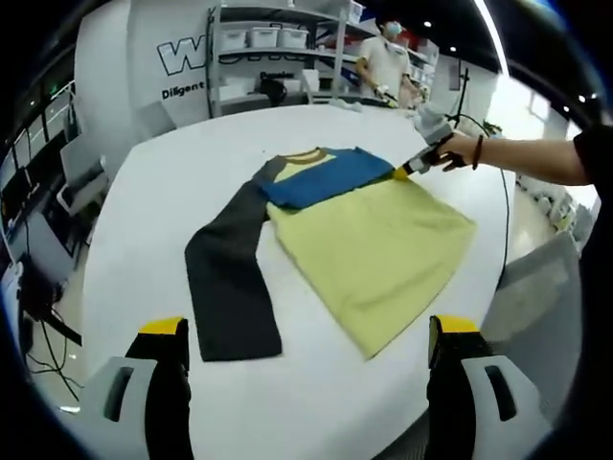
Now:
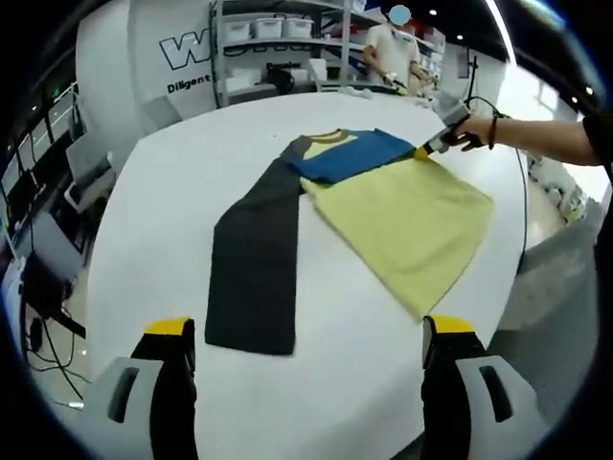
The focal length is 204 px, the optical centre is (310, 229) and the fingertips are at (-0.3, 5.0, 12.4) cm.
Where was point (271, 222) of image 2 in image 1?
[234, 249]
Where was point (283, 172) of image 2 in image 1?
[251, 197]
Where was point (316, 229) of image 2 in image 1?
[276, 259]
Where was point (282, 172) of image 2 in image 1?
[250, 196]
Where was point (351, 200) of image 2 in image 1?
[317, 228]
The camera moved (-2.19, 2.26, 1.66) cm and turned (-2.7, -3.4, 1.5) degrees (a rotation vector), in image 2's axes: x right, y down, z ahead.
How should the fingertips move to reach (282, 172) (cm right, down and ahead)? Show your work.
Same point in image 1: (250, 196)
Lens distortion: too large to triangulate
Depth by eye ≈ 33.8 cm
Right of the camera ≈ -4.9 cm
Down from the camera ≈ -9.9 cm
From the fingertips = (right, down, depth) − fingertips = (-4.9, -9.9, 33.8) − (-0.3, 5.0, 12.4) = (-4.6, -14.9, 21.4) cm
If I closed now, would that point be between the fingertips? no
